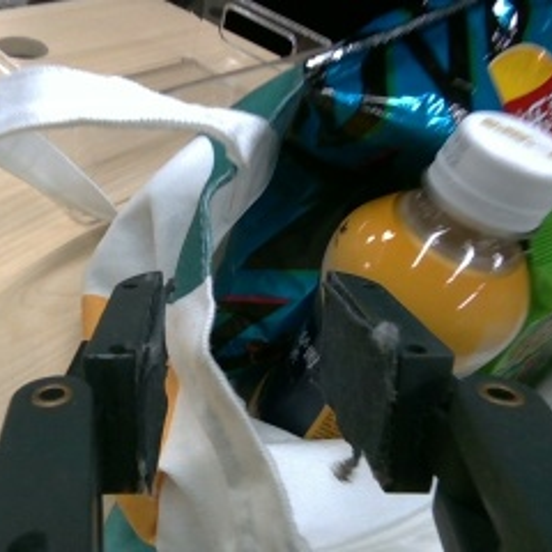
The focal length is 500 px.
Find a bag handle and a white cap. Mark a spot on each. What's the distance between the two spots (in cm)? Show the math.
Bag handle: pixel (51, 97), depth ≈ 15.7 cm
White cap: pixel (504, 171), depth ≈ 11.6 cm
Difference across the image ≈ 12.2 cm
Depth difference = 15.7 − 11.6 = 4.1 cm
Straight-line distance = √(difference across the image² + depth difference²) = √(12.2² + 4.1²) = 12.9 cm
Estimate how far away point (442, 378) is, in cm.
7.3
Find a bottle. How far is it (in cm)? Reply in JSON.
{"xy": [428, 238], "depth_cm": 13.5}
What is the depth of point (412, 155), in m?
0.15
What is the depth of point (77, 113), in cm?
15.3
